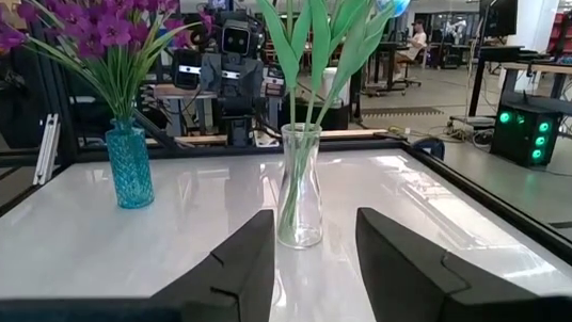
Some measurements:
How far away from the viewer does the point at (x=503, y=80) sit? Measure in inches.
around 144.9 inches
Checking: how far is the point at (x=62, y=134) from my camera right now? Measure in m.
around 0.701 metres
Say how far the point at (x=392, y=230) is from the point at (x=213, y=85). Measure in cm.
around 52.1 centimetres
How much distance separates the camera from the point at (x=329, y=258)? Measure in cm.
around 39.6 centimetres
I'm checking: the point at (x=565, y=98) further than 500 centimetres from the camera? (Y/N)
N
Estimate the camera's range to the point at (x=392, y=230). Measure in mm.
around 86 millimetres
